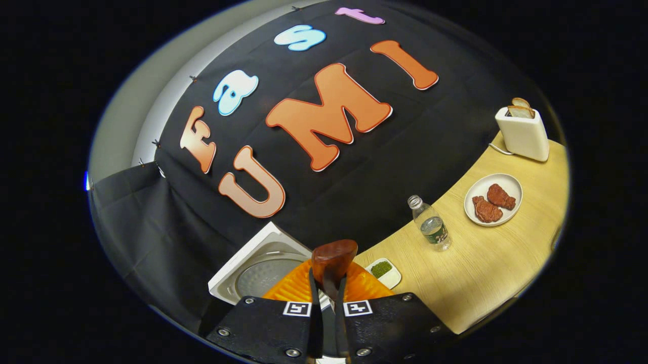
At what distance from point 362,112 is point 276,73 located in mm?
362

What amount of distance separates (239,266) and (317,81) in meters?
0.597

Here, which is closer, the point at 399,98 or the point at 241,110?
the point at 399,98

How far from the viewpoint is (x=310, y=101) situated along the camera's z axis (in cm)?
46.8

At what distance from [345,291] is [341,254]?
0.028 m

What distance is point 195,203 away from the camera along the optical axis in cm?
68.6

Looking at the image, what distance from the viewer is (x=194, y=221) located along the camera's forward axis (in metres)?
0.716

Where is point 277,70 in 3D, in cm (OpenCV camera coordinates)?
(-18.3, -48.5, 42.9)

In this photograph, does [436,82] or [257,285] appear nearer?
[257,285]

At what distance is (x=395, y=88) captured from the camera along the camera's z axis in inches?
16.38

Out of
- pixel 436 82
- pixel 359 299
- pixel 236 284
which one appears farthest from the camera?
pixel 436 82

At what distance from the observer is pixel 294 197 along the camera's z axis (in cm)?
60.2

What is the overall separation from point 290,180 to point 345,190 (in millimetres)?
201

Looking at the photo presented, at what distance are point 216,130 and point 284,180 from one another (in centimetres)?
40.5

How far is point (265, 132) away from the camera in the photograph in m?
0.523

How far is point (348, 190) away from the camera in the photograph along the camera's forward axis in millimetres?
568

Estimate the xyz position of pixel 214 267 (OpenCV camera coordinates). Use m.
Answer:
(-0.656, 0.546, 0.654)

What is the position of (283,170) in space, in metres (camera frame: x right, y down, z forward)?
(-0.156, -0.061, 0.568)

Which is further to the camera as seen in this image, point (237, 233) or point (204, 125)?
point (237, 233)

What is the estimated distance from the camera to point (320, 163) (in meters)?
0.541

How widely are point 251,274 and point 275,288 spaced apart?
0.575 ft

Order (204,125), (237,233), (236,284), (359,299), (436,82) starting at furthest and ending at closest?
(237,233), (204,125), (436,82), (236,284), (359,299)

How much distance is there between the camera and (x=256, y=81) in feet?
1.477
